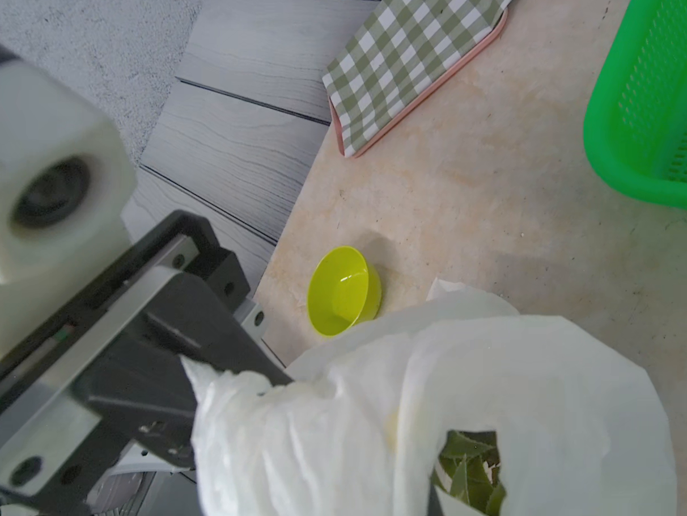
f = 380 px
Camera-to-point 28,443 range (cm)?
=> around 12.2 centimeters
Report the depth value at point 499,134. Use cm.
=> around 42.5 centimeters
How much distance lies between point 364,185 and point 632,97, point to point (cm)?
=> around 36.7 centimeters
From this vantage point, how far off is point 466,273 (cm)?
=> around 41.1 centimeters
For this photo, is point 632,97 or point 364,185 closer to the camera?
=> point 632,97
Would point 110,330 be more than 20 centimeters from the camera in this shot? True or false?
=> false
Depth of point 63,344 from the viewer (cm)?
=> around 13.3 centimeters
